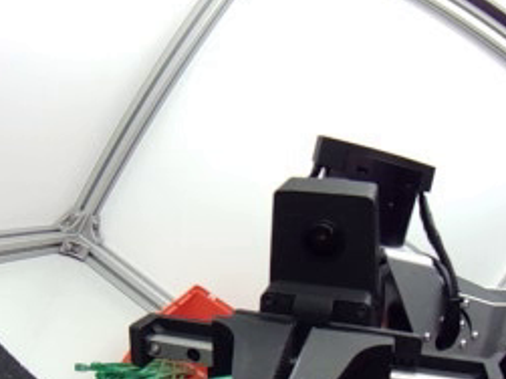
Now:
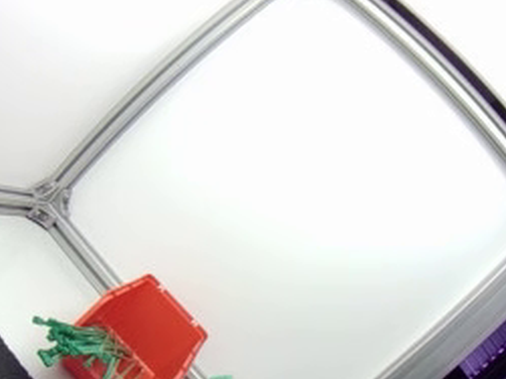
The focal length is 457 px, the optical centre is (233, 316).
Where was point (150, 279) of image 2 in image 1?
[198, 290]
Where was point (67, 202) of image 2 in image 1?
[97, 228]
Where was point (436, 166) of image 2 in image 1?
[469, 105]
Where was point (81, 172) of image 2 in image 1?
[105, 193]
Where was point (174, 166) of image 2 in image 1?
[197, 166]
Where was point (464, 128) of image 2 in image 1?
[487, 57]
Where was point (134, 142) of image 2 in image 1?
[149, 151]
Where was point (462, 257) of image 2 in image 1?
out of view
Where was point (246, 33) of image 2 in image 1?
[235, 12]
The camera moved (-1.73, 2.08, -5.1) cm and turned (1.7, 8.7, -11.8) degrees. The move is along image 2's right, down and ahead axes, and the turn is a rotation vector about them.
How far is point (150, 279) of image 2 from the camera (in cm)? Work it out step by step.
Match in image 1: (198, 290)
Lens distortion: small
With the camera's turn undone = (198, 290) rotated by (-1.7, -8.7, 11.8) degrees = (132, 289)
Disparity in x = 132 - 150 = -18 px
Pixels from centre = 132 - 233 = -101 px
Depth = (focal length × move right - pixels from centre × move ahead) / disparity = (457 × (-1.73) - (-101) × (-5.1)) / (-18) = (-790.61 - 515.1) / (-18) = -1305.71 / (-18) = 72.5 cm
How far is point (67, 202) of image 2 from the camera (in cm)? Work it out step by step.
Match in image 1: (97, 228)
Lens distortion: too large to triangulate
Depth by eye ≈ 86.4 cm
